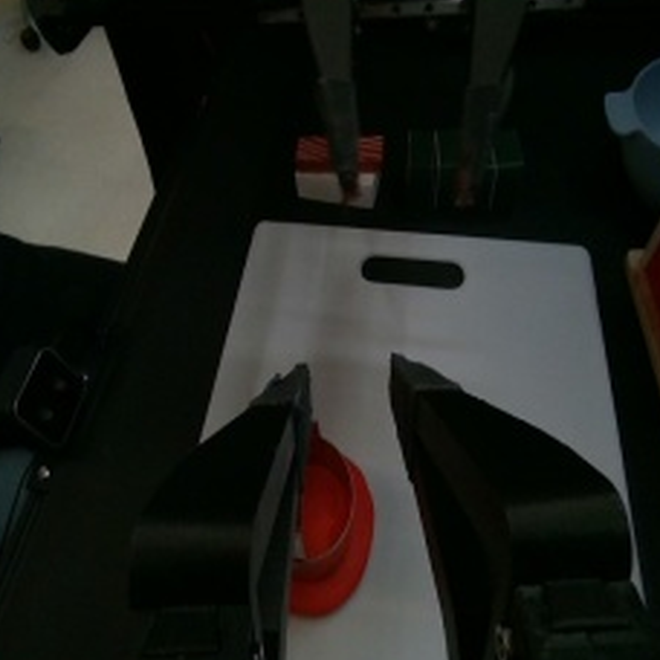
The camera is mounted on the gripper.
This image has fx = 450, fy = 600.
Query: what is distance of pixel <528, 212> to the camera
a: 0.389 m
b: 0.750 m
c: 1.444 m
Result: a
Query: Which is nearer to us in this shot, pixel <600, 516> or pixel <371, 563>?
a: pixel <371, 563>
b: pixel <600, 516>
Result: b
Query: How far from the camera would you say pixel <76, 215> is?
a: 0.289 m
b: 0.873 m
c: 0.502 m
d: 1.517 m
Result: d
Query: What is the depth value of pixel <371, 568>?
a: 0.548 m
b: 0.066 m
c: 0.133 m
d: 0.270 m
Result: d
